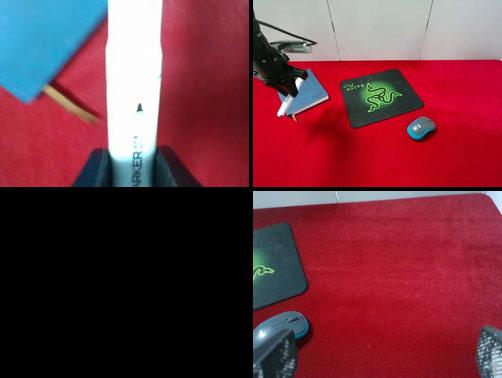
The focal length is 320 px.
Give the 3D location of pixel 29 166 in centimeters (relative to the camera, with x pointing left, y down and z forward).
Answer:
(7.2, 5.5, 24.3)

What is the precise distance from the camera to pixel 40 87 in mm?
210

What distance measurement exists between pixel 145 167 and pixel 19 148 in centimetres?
16.0

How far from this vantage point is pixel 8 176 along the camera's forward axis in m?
0.245

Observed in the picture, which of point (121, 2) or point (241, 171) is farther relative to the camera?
point (241, 171)

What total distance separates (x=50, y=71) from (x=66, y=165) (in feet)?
0.260

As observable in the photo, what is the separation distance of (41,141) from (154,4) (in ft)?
0.582

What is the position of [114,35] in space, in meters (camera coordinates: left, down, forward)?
(0.003, -0.016, 0.089)

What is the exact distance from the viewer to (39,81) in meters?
0.209

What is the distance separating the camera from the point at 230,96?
238mm

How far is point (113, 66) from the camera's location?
91 mm

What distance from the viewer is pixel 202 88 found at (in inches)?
9.23

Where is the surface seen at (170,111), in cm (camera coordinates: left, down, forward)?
(-3.4, 1.3, 23.8)

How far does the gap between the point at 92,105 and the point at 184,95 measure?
6.7 cm

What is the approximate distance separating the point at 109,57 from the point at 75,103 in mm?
142

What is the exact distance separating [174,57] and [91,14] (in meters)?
0.066

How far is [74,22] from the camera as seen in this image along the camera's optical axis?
19.8 cm

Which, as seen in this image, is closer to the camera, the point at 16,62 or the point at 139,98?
the point at 139,98

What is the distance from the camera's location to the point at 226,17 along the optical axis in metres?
0.219

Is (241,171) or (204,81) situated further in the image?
(241,171)

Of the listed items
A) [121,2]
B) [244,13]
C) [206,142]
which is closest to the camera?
[121,2]

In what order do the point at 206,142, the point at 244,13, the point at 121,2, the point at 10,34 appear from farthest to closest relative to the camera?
the point at 206,142
the point at 244,13
the point at 10,34
the point at 121,2

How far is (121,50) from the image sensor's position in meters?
0.089
